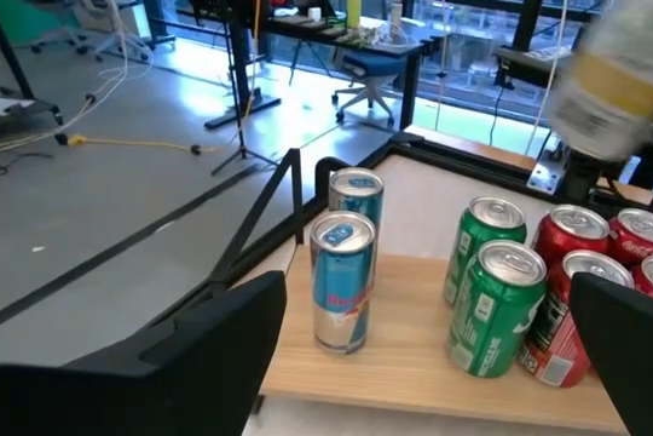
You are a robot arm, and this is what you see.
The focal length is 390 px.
> To pass between the silver-blue can @ (344, 229) and the green can @ (502, 285) without going around either, which side of the green can @ (502, 285) should the fingers skim past, right or left?
left
> If the green can @ (502, 285) were shoved sideways into the silver-blue can @ (344, 229), which side of the green can @ (502, 285) would take the hit, right or left, as the camera sees it?
left
